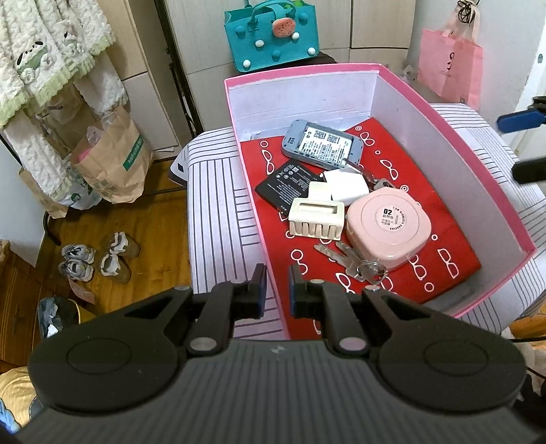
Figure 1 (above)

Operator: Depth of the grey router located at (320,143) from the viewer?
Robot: ~30.6 cm
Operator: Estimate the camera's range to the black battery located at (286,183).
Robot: ~28.5 cm
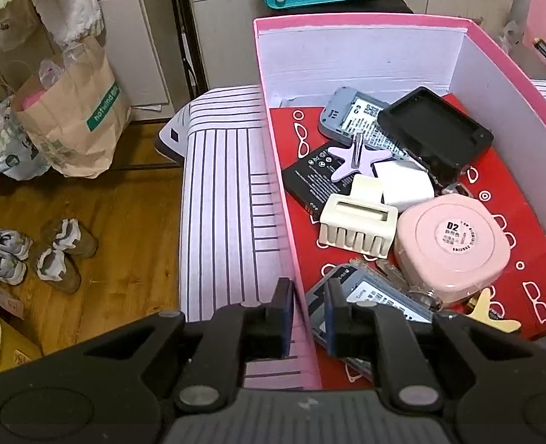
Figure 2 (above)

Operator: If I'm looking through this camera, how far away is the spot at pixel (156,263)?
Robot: ~104.4 cm
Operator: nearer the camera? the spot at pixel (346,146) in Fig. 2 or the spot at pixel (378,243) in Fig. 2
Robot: the spot at pixel (378,243) in Fig. 2
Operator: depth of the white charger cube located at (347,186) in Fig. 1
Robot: ~25.8 cm
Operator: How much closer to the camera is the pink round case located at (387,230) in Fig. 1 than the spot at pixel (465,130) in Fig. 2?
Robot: 7.1 cm
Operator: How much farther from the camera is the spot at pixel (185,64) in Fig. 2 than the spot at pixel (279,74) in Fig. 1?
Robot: 98.5 cm
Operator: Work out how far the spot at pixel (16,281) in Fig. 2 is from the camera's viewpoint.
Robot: ~100.0 cm
